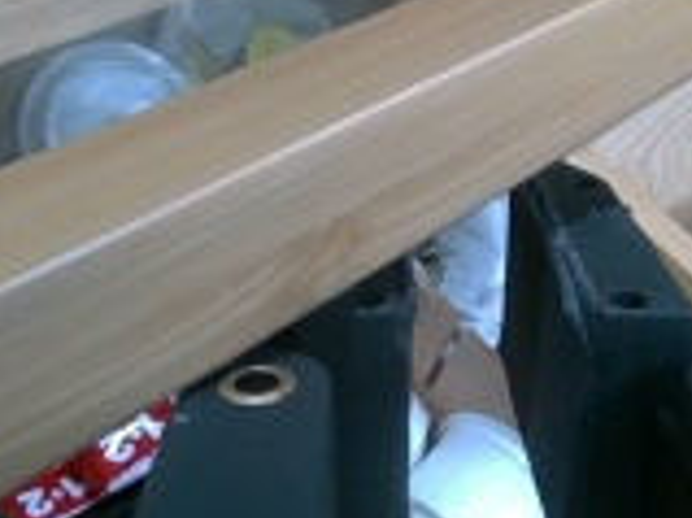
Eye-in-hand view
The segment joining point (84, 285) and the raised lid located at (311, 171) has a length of 20 mm.
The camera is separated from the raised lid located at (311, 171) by 75 mm.
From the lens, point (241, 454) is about 65 mm away.
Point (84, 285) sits 67 mm from the camera.
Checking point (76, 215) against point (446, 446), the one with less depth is point (76, 215).
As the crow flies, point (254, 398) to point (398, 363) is 15 mm.
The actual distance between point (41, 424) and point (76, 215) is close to 15 mm.
